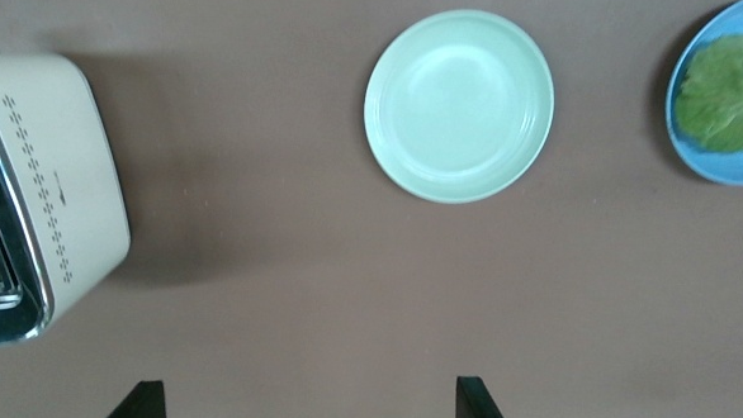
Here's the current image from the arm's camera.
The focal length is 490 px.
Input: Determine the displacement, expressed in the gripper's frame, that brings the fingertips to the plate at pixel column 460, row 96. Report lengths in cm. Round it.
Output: right 13 centimeters, then up 15 centimeters, then forward 38 centimeters
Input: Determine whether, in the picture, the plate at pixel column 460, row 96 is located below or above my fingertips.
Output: above
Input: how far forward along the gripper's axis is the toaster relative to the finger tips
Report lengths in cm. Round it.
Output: around 24 centimeters
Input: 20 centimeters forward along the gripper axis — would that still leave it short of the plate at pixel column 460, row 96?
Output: yes
